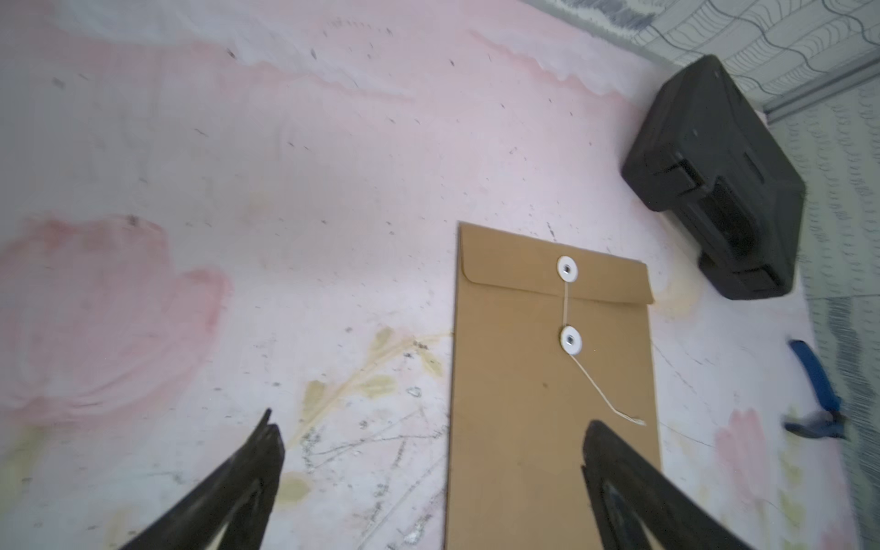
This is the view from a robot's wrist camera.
How far forward of the tool tip is the black case located at 707,167, along the tool axis?
[1] 17.4 inches [2] 10.7 inches [3] 28.5 inches [4] 46.5 inches
2

how much to nudge the hand left or right for the black case located at 707,167
[1] right: 11.3 inches [2] left: 11.3 inches
1

How far above or below the gripper's pointing line does the black case located at 707,167 sit in the in-hand camera?
[1] down: 1.2 inches [2] up: 1.2 inches
2

